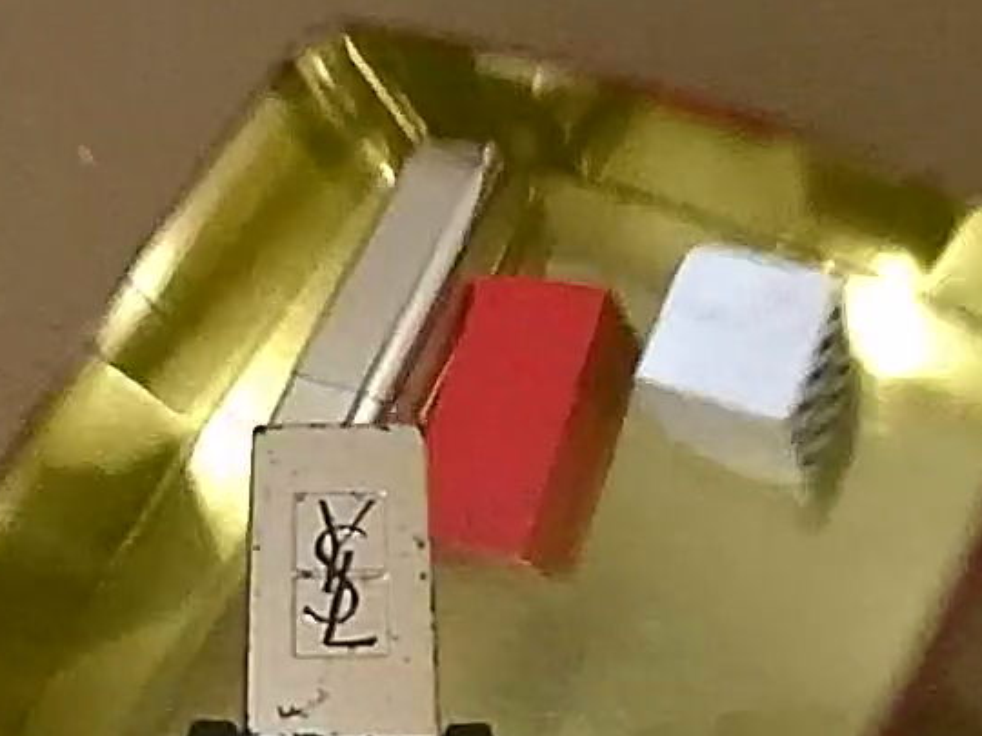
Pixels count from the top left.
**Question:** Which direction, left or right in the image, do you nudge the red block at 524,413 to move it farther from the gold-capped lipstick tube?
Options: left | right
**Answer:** right

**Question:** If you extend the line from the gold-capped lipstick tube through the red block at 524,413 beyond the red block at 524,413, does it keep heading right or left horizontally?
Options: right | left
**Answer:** right

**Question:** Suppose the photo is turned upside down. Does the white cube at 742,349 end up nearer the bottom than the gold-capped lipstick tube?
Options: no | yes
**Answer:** yes

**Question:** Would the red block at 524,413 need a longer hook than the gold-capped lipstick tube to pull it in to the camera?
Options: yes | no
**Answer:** yes

